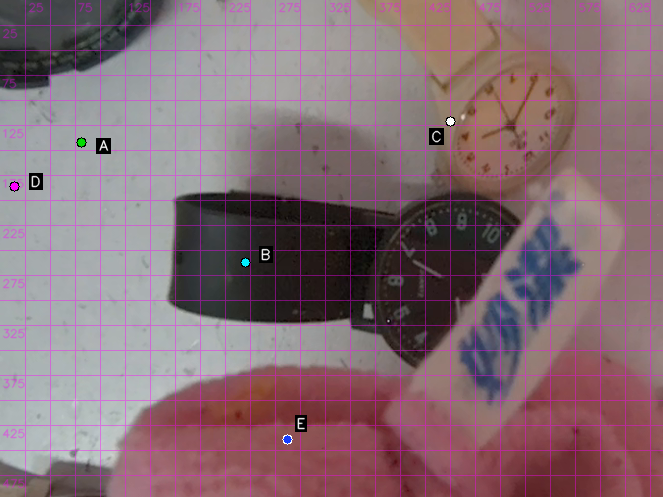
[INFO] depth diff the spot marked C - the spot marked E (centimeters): 4.5
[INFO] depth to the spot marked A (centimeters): 17.3
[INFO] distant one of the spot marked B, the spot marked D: spot marked D
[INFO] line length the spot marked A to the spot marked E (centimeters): 11.3
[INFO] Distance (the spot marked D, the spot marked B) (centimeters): 7.2
